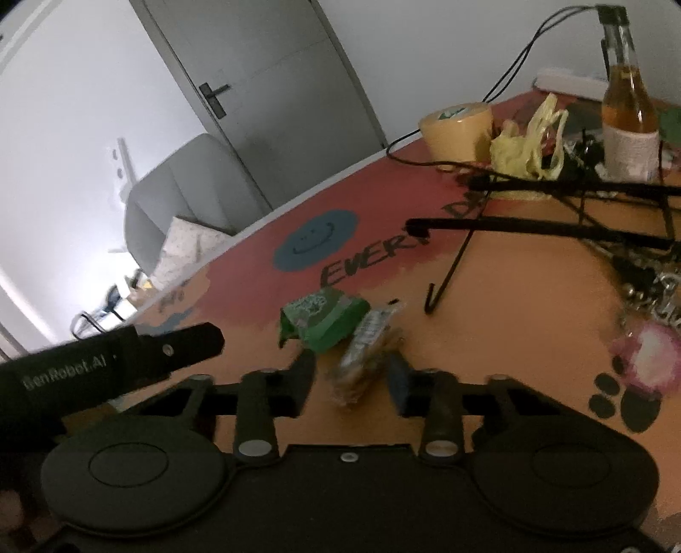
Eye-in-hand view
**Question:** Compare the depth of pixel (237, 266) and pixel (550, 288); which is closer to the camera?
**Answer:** pixel (550, 288)

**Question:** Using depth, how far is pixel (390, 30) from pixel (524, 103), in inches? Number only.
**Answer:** 34.6

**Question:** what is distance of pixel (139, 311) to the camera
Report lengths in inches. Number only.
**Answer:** 16.5

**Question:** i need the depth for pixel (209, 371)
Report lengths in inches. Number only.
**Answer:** 9.4

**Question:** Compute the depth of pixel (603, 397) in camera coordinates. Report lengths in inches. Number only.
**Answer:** 4.0

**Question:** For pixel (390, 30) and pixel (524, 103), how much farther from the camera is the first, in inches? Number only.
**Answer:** 21.7

